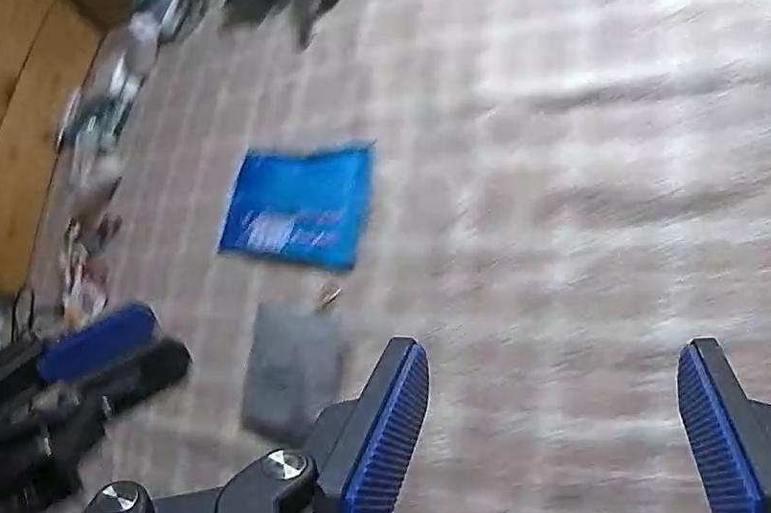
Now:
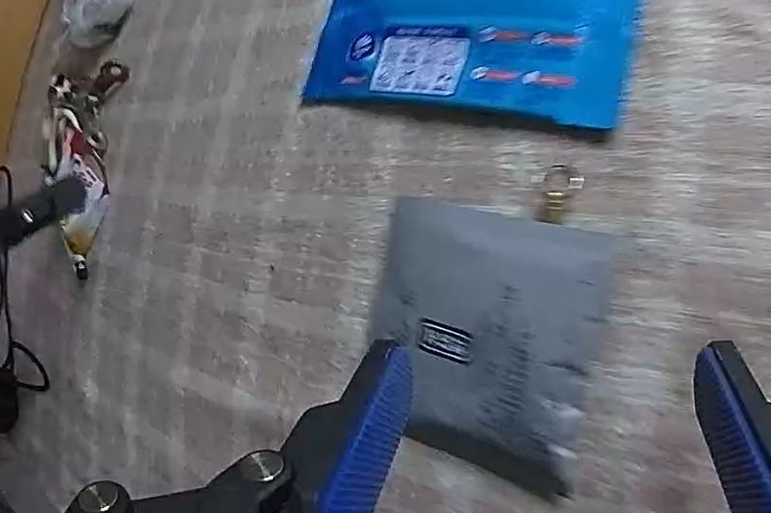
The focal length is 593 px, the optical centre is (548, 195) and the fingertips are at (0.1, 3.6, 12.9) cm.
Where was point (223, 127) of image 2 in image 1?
[177, 264]
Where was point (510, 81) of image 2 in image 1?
[310, 239]
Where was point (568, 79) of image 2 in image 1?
[334, 238]
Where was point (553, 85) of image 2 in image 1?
[327, 241]
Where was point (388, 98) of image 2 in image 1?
[257, 249]
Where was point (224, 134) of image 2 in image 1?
[177, 268]
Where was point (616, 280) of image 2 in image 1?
[349, 345]
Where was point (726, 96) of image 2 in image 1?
[403, 240]
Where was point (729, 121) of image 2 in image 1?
[403, 254]
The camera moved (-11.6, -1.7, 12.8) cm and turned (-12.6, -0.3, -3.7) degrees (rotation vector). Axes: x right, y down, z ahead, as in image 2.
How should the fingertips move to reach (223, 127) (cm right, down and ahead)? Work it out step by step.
In image 1: (177, 264)
Lens distortion: too large to triangulate
Depth by eye ≈ 22.7 cm
Right of the camera ≈ -14.0 cm
Down from the camera ≈ -2.9 cm
From the fingertips = (right, down, depth) - fingertips = (-14.0, -2.9, 22.7) - (0.1, 3.6, 12.9) = (-14.1, -6.5, 9.8) cm
Would closing now pinch that exact spot? no
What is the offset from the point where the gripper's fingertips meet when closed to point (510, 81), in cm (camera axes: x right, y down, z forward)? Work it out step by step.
In image 1: (310, 239)
Lens distortion: too large to triangulate
Depth by eye ≈ 17.4 cm
Right of the camera = (x - centre x) · depth / focal length = (510 - 548) · 17.4 / 593 = -1.1 cm
Down from the camera = (y - centre y) · depth / focal length = (81 - 195) · 17.4 / 593 = -3.3 cm
From the fingertips = (right, down, depth) - fingertips = (-1.1, -3.3, 17.4) - (0.1, 3.6, 12.9) = (-1.2, -6.9, 4.5) cm
Would closing now pinch that exact spot? no
